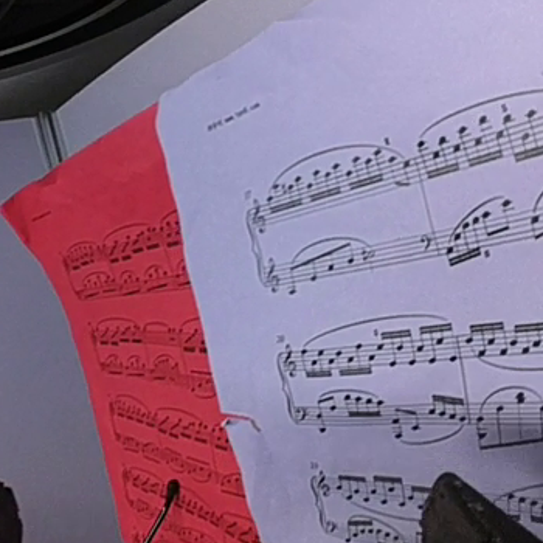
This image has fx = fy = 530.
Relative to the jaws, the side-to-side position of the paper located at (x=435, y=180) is 5.7 cm right.
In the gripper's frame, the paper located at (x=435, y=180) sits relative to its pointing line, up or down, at 4.8 cm up.
